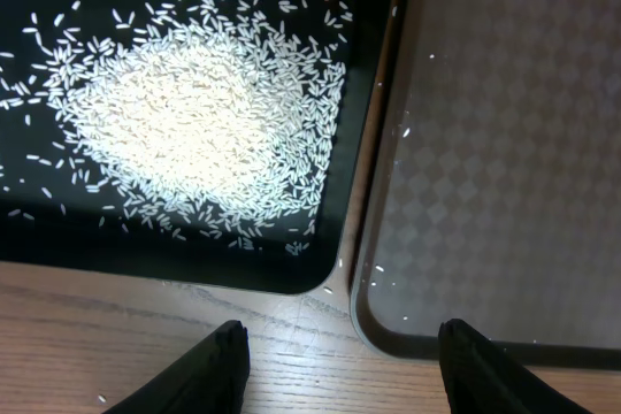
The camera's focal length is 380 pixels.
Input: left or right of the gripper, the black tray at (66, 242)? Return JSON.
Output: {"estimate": "left"}
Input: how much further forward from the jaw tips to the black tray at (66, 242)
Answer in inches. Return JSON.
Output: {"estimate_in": 4.4}
